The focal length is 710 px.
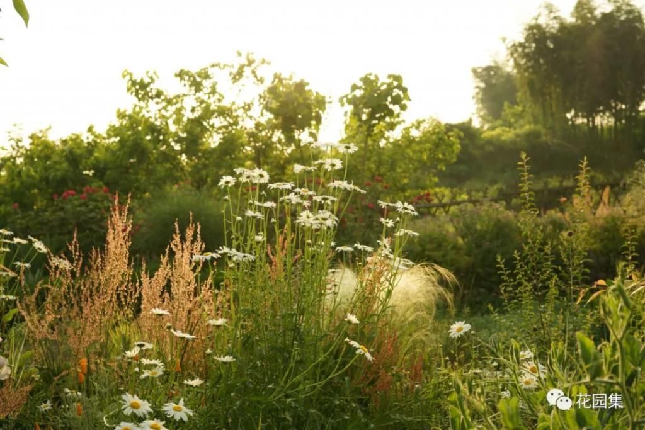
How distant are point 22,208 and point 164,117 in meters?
2.93

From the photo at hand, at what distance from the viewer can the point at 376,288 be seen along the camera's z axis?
3.68m

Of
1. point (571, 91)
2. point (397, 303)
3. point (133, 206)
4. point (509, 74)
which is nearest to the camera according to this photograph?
point (397, 303)

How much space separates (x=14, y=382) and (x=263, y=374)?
55.0 inches

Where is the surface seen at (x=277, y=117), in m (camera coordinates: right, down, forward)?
(-0.74, -1.60, 11.74)

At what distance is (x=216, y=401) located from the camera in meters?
3.08

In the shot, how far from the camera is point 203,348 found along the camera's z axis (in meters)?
3.78

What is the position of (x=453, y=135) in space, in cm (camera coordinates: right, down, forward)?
(267, -163, 1459)

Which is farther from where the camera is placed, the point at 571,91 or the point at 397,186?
the point at 571,91

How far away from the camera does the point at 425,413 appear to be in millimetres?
3459

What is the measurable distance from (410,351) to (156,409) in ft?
6.20

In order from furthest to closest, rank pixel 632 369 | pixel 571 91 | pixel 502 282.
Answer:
pixel 571 91, pixel 502 282, pixel 632 369

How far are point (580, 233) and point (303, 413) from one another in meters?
2.44

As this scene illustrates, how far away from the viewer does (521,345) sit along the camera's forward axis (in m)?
4.86

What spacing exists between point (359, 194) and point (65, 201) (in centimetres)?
400

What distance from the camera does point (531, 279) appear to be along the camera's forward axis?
7539mm

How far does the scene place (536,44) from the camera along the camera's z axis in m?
24.8

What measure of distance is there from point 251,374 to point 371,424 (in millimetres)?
574

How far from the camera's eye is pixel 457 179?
1066 inches

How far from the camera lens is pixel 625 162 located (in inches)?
952

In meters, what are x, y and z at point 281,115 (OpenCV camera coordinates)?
(-0.65, -1.60, 11.52)

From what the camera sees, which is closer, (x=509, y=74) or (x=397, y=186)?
(x=397, y=186)
